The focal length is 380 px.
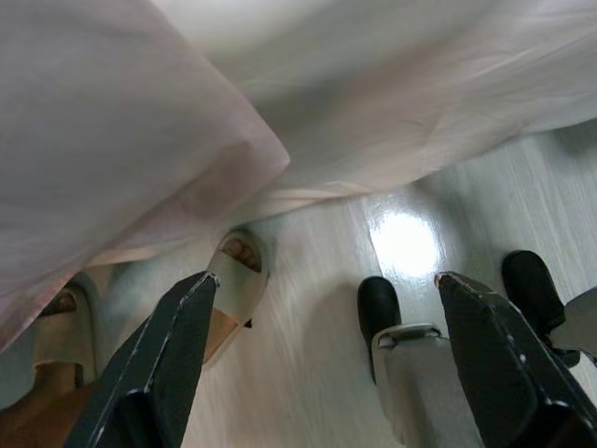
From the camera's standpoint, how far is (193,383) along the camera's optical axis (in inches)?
3.63

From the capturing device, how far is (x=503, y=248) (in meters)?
0.634

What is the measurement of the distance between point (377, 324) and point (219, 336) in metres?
0.258

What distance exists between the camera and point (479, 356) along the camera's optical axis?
8.7cm

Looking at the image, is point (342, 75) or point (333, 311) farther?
point (333, 311)

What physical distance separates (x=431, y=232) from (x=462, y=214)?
0.195 ft

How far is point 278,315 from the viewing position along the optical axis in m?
0.665

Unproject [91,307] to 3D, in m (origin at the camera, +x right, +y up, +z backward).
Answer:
(-0.376, -0.149, -0.684)

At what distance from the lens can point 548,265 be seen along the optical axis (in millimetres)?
628

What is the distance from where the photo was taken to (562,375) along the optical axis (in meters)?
0.069

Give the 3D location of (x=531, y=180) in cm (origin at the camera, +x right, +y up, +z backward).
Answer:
(38.0, 7.3, -62.8)

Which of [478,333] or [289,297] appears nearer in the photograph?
[478,333]

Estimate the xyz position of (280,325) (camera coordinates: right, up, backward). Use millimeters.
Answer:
(-36, -175, -664)

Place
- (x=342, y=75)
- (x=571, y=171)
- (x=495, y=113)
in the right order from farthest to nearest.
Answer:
(x=571, y=171) > (x=495, y=113) > (x=342, y=75)

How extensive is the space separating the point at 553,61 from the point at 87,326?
749 millimetres

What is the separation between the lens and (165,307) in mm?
86

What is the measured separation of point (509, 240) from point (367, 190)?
0.329 m

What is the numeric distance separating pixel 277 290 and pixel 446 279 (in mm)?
571

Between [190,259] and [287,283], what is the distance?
176mm

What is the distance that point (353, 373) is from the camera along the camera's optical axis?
65.0 cm

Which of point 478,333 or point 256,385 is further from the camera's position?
point 256,385

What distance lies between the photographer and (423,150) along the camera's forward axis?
0.385 meters

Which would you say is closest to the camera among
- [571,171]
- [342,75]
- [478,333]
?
[478,333]
